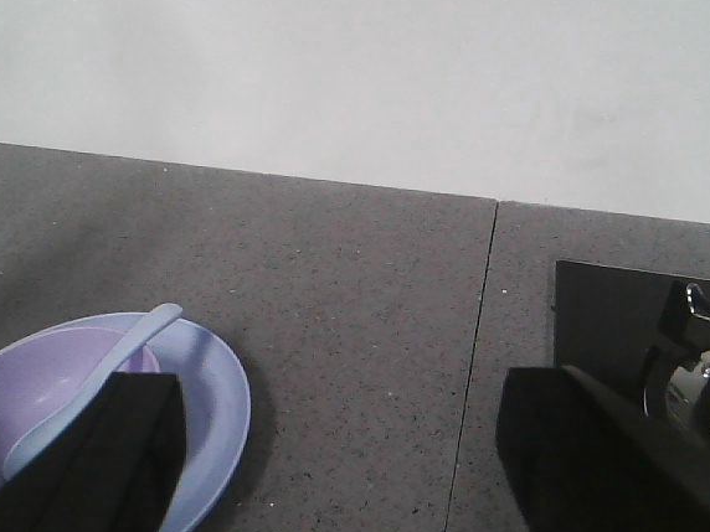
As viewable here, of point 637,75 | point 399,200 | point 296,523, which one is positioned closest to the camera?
point 296,523

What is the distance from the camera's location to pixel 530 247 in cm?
60.1

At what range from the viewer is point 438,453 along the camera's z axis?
41.7 centimetres

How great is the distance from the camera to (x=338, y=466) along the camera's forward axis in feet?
1.34

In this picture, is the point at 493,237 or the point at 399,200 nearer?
the point at 493,237

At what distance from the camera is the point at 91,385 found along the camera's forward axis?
41.0cm

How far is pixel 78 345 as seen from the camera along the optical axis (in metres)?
0.44

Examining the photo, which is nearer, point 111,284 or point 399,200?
point 111,284

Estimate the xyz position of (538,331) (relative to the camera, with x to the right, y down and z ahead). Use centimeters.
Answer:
(14.9, 5.4, 50.8)

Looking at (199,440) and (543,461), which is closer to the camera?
(543,461)

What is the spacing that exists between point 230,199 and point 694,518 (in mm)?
652

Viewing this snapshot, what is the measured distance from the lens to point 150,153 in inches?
30.10

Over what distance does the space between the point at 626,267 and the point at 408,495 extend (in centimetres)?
31.5

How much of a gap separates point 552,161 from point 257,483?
43.0cm

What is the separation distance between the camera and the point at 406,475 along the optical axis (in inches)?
15.90

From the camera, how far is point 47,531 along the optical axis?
0.221 feet

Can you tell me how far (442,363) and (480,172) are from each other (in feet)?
0.85

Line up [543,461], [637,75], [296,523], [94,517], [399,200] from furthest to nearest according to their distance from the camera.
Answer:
[399,200]
[637,75]
[296,523]
[543,461]
[94,517]

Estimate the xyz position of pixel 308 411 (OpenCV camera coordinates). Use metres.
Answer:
(-0.034, 0.105, 0.446)

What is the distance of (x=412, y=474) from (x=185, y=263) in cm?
30.8

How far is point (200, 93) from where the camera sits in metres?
0.69

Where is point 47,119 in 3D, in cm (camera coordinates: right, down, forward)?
(-39.2, -18.7, 77.5)

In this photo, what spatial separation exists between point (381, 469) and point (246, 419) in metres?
0.09
